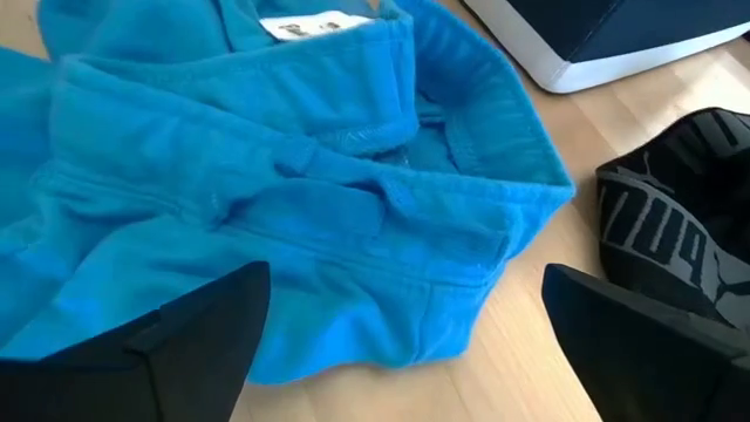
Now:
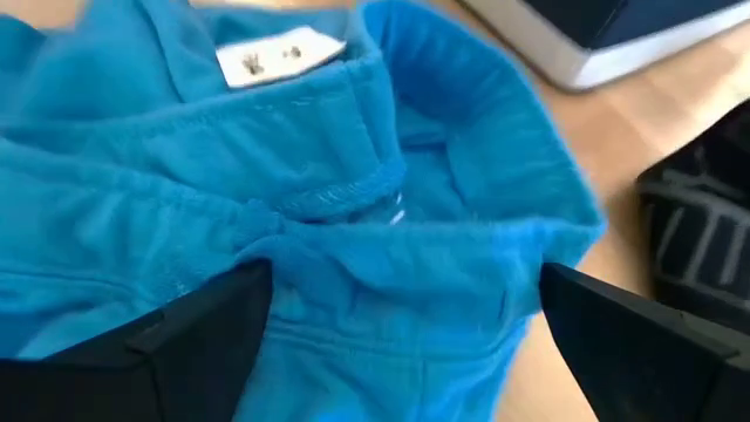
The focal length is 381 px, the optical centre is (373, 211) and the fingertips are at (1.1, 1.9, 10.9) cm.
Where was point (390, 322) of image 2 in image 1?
[407, 250]
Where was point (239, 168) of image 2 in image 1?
[284, 107]
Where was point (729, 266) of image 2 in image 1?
[657, 238]
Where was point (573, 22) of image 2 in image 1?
[556, 37]
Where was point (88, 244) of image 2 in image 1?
[148, 158]
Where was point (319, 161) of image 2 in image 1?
[355, 103]
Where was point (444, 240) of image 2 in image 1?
[461, 188]
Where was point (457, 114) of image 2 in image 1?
[456, 98]
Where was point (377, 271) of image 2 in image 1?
[406, 206]
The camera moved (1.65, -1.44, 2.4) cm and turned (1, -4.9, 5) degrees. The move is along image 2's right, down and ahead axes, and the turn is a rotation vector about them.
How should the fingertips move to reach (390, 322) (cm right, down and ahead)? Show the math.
Same point in image 1: (407, 250)
Lens distortion: small
Without the rotation = (407, 250) rotated by (-1, 4.9, -5) degrees = (444, 253)
Disparity in y = 253 - 322 = -69 px
Pixels from centre = 253 - 211 = 42 px
Depth = (focal length * move down - pixels from centre * move ahead) / disparity = (381 * (-1.44) - 42 * 2.4) / (-69) = (-548.64 - 100.8) / (-69) = -649.44 / (-69) = 9.4 cm
Right of the camera = (x - centre x) * depth / focal length = (390 - 373) * 9.4 / 381 = 0.4 cm
Down from the camera = (y - centre y) * depth / focal length = (322 - 211) * 9.4 / 381 = 2.7 cm
From the fingertips = (right, down, depth) - fingertips = (0.4, 2.7, 9.4) - (1.1, 1.9, 10.9) = (-0.7, 0.8, -1.5) cm
Between the fingers? yes
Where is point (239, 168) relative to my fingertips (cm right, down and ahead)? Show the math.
Same point in image 1: (284, 107)
Lens distortion: small
Without the rotation = (284, 107) rotated by (-1, 4.9, -5) degrees = (310, 122)
Disparity in x = 310 - 239 = 71 px
Pixels from centre = 310 - 373 = -63 px
Depth = (focal length * move right - pixels from centre * move ahead) / disparity = (381 * 1.65 - (-63) * 2.4) / 71 = (628.65 - (-151.2)) / 71 = 779.85 / 71 = 11.0 cm
Right of the camera = (x - centre x) * depth / focal length = (239 - 373) * 11.0 / 381 = -3.9 cm
Down from the camera = (y - centre y) * depth / focal length = (168 - 211) * 11.0 / 381 = -1.2 cm
From the fingertips = (right, down, depth) - fingertips = (-3.9, -1.2, 11.0) - (1.1, 1.9, 10.9) = (-5.0, -3.1, 0.1) cm
Between the fingers? no
